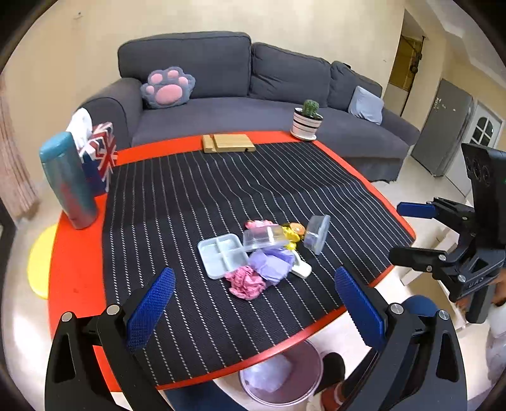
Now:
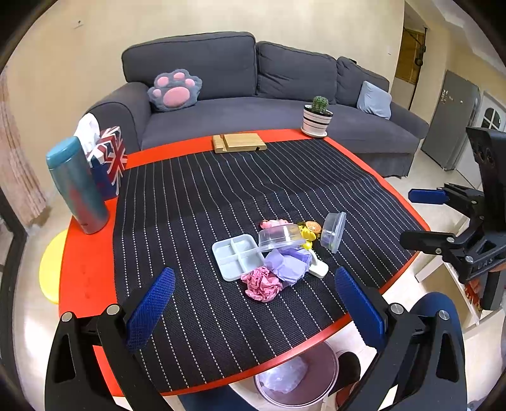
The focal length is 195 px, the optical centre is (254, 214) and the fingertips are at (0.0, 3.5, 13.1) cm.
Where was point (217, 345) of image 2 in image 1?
[202, 341]
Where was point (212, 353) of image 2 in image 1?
[197, 349]
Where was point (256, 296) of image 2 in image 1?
[240, 294]
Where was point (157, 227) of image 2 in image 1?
[146, 224]
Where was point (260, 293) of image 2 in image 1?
[243, 291]
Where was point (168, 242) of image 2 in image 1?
[156, 240]
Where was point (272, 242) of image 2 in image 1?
[256, 242]
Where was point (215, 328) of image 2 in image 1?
[200, 324]
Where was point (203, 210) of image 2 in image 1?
[190, 209]
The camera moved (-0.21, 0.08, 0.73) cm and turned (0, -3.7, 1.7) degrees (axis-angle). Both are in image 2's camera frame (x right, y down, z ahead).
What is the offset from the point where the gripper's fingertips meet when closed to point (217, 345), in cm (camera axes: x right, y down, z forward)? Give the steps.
Match in image 1: (202, 341)
Lens distortion: too large to triangulate
Depth by eye ~ 17.2 cm
Right of the camera ~ -4.1 cm
Down from the camera ~ 14.0 cm
From the fingertips = (right, down, depth) - fingertips = (-4.1, 14.0, 17.2) - (0.0, 3.5, 13.1) = (-4.1, 10.5, 4.1) cm
If I closed now, would that point be between the fingertips? no
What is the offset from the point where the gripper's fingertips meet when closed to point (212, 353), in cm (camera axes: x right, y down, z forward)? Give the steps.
Match in image 1: (197, 349)
Lens distortion: too large to triangulate
Depth by eye ~ 16.4 cm
Right of the camera ~ -4.5 cm
Down from the camera ~ 14.8 cm
From the fingertips = (right, down, depth) - fingertips = (-4.5, 14.8, 16.4) - (0.0, 3.5, 13.1) = (-4.5, 11.3, 3.3) cm
If I closed now, would that point be between the fingertips? no
